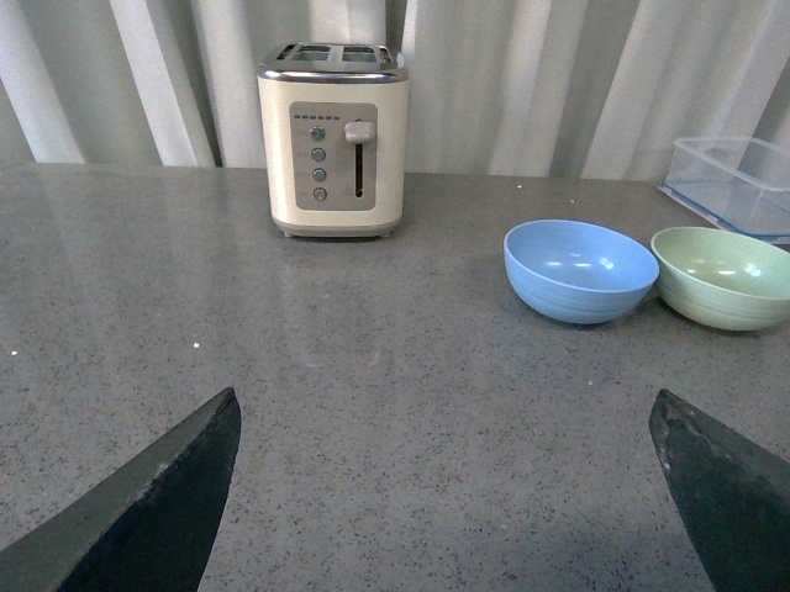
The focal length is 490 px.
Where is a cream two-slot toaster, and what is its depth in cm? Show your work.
Pixel: (333, 98)
Endpoints: (264, 139), (405, 139)
Size in the image = 405 - 264 = 141 px
Real size ~ 14.2 cm
Depth = focal length * real size / size in the image = 490 * 14.2 / 141 = 49.3 cm
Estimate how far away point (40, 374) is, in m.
0.360
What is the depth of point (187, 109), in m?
0.708
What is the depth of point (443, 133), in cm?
74.4
